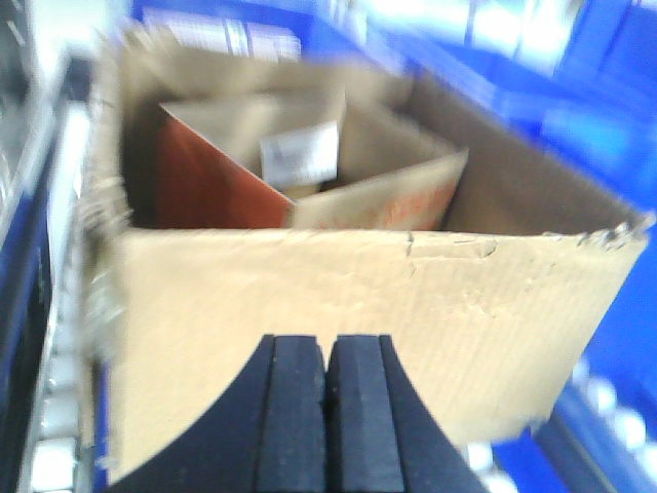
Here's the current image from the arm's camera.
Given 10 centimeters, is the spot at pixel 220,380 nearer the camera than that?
no
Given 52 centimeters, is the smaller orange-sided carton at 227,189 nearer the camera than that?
yes
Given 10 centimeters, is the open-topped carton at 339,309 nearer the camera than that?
no
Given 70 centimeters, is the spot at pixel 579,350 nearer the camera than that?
yes
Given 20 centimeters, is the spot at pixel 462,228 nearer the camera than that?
no
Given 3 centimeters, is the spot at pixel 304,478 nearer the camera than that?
no
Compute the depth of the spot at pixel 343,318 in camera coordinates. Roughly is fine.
Looks like 25 centimeters.
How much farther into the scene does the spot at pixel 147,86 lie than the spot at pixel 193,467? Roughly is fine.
About 36 centimeters.
